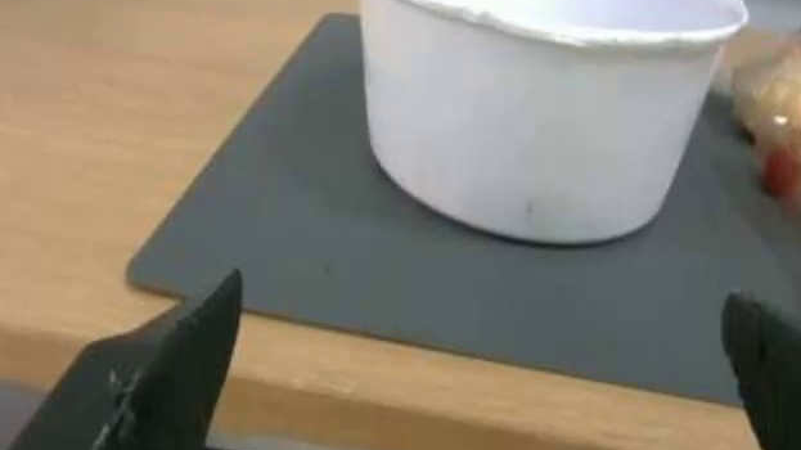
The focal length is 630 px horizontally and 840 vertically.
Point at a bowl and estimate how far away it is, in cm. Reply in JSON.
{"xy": [535, 117], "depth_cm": 29.3}
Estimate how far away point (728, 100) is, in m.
0.535
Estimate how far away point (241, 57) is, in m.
0.491
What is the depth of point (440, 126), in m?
0.312
